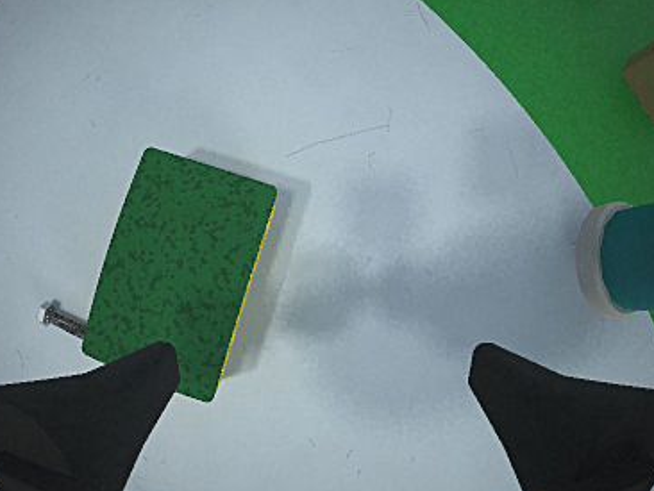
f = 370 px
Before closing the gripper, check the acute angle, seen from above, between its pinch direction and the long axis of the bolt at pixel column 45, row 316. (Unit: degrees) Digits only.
18

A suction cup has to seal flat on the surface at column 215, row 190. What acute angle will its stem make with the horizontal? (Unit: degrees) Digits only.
90

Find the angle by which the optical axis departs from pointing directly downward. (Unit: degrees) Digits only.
11

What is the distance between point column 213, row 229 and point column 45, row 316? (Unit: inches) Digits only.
5

